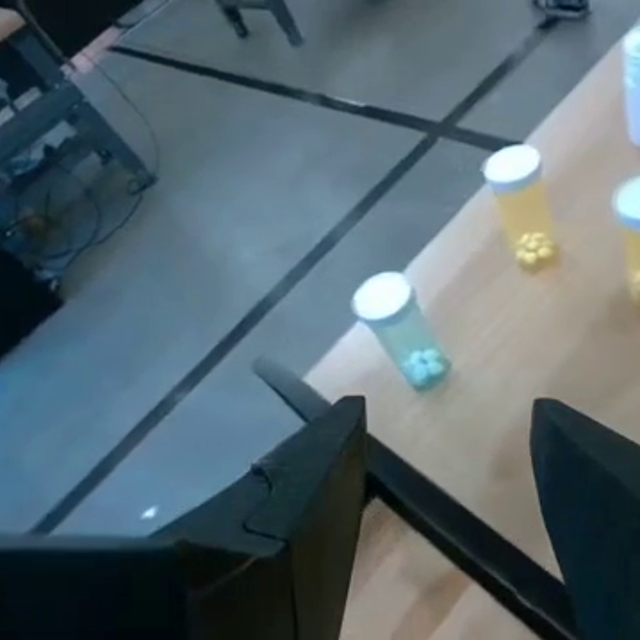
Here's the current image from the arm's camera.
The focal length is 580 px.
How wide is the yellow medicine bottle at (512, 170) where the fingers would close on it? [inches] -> 0.9 in
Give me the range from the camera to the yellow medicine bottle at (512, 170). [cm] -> 26.8 cm
